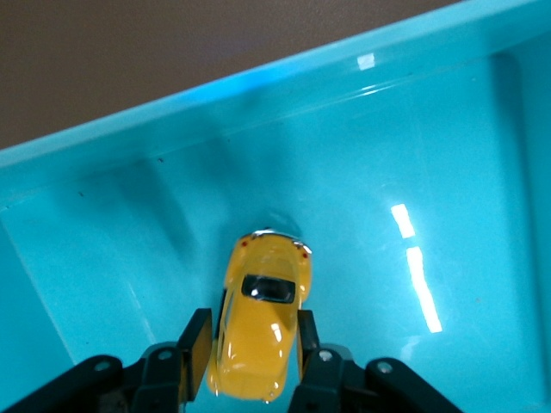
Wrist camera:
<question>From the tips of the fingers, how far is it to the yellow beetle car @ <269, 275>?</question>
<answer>29 millimetres</answer>
